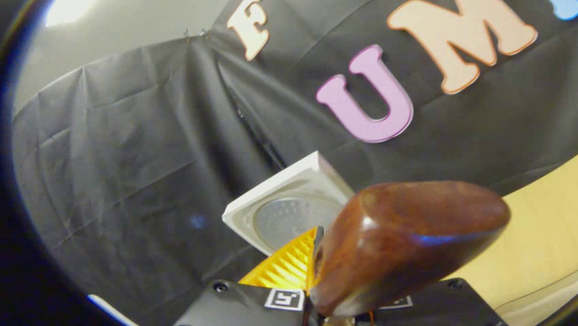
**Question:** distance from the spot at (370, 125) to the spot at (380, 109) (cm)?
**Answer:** The Euclidean distance from the spot at (370, 125) to the spot at (380, 109) measures 7.1 centimeters.

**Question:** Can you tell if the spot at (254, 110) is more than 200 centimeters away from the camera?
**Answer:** no

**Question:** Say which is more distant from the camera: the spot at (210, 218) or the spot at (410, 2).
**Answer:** Between the spot at (210, 218) and the spot at (410, 2), the greater distance from the camera belongs to the spot at (210, 218).

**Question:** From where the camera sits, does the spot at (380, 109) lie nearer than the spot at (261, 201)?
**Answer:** no

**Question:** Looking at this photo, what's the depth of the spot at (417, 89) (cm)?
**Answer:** As far as I can tell, the spot at (417, 89) is 52.4 centimeters from the camera.

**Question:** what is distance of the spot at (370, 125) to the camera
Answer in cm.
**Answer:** The camera is separated from the spot at (370, 125) by 66.9 centimeters.

